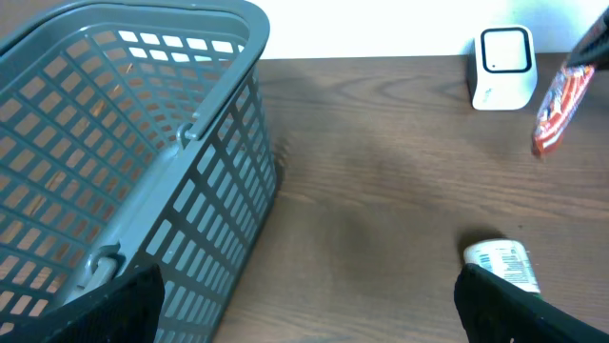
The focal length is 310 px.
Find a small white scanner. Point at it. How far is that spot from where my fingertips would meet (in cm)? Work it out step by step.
Where the fingertips would meet: at (303, 281), depth: about 9.5 cm
Small white scanner: at (501, 66), depth: about 49.2 cm
Forward = object depth - fingertip depth = 49.2 - 9.5 = 39.7 cm
Right of the fingertips: about 31.4 cm
Down from the fingertips: about -20.3 cm
Total distance = sqrt(forward^2 + right^2 + down^2) = sqrt(39.7^2 + 31.4^2 + (-20.3)^2) = 54.5 cm
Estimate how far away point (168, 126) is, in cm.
52.2
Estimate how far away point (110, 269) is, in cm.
16.8
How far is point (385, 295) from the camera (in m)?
0.402
